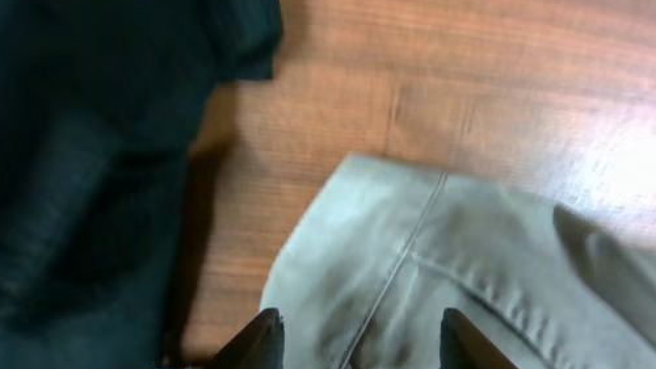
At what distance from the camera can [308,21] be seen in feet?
0.588

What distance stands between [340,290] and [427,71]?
0.108m

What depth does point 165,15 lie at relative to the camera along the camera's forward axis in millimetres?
126

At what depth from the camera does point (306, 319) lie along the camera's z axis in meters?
0.199

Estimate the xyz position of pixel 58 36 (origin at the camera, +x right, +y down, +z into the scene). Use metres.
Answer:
(-0.061, -0.034, 0.102)

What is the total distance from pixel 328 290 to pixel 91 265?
98mm

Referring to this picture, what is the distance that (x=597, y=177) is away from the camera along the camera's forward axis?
0.208 meters

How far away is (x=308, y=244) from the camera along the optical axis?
195 millimetres

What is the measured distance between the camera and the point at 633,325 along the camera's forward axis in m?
0.224

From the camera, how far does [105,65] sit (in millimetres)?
114

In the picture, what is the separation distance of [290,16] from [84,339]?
143 mm

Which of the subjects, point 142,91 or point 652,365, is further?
point 652,365

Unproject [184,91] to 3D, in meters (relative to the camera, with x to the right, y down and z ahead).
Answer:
(-0.047, -0.031, 0.144)

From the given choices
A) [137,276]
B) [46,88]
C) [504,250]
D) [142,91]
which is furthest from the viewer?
[504,250]

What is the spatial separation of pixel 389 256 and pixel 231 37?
11.7cm

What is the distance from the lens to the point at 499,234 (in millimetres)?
206

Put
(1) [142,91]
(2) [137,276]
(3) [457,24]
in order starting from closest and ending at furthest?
1. (1) [142,91]
2. (2) [137,276]
3. (3) [457,24]

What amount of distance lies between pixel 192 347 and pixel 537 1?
224 millimetres

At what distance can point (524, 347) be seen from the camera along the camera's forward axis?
8.49 inches

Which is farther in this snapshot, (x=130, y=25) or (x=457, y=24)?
(x=457, y=24)

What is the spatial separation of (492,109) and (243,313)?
149 millimetres

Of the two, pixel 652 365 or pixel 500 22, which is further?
pixel 652 365

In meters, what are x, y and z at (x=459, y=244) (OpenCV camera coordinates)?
(0.065, 0.030, 0.204)
